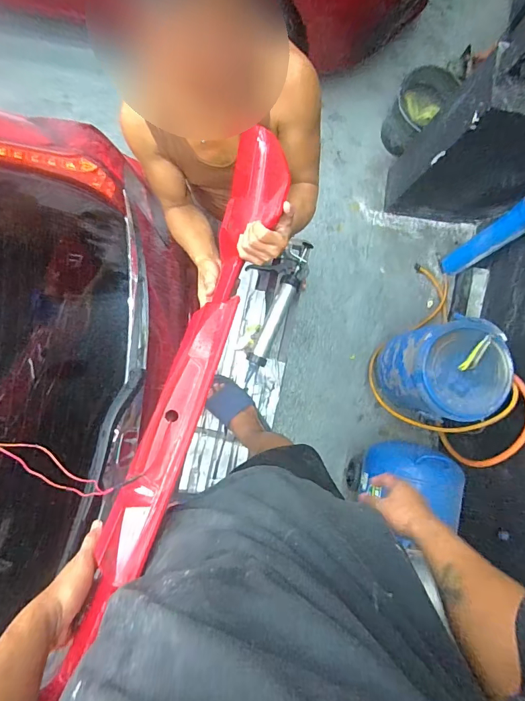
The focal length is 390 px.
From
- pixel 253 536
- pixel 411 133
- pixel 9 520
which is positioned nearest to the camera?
pixel 253 536

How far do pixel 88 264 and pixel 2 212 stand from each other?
19.4cm

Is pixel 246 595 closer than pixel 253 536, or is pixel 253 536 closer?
pixel 246 595

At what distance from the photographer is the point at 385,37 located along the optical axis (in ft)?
5.753

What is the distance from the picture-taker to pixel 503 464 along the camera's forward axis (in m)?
1.617

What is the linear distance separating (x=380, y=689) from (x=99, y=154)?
1.023m

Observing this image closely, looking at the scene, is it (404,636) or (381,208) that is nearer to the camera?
(404,636)

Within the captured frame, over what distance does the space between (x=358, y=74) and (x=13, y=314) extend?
6.084 feet

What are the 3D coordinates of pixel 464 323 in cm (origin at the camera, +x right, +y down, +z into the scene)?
(76.2, -10.1, 150.0)

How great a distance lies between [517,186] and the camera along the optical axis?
5.219ft

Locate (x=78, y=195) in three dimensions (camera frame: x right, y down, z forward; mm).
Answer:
(-402, -336, 848)

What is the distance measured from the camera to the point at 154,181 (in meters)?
0.898

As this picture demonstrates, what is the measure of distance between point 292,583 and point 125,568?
0.279 meters

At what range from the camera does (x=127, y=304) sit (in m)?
0.938

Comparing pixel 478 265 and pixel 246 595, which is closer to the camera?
pixel 246 595

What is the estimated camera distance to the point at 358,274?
2050 mm

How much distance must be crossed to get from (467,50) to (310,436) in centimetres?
226.8

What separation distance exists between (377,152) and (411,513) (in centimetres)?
195.4

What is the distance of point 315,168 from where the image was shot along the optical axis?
0.838 meters

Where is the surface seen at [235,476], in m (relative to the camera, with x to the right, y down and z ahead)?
(-0.041, 0.189, 0.592)

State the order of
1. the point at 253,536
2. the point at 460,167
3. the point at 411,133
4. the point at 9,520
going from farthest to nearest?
the point at 411,133, the point at 460,167, the point at 9,520, the point at 253,536

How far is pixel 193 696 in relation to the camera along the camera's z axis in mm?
236

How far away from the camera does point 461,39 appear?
7.151 feet
